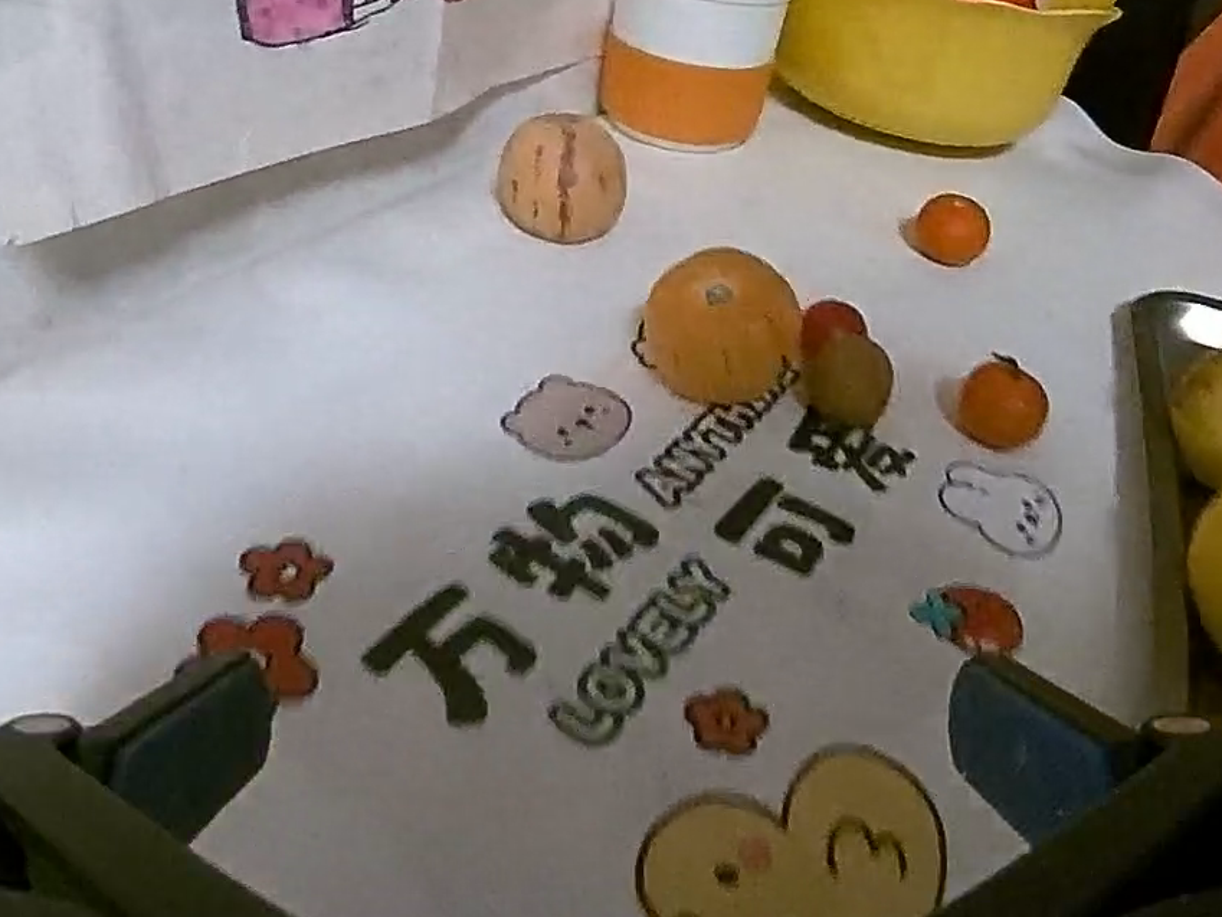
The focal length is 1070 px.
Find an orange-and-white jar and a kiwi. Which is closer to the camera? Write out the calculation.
Orange-and-white jar: at (698, 43), depth ≈ 44.8 cm
Kiwi: at (851, 375), depth ≈ 31.6 cm
Compare the depths: 31.6 < 44.8
Answer: kiwi
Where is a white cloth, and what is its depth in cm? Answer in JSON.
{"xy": [25, 495], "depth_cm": 24.3}
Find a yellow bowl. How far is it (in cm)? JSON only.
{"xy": [933, 59], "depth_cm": 47.6}
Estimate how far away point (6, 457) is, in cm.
25.1
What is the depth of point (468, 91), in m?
0.402
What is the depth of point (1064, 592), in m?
0.276
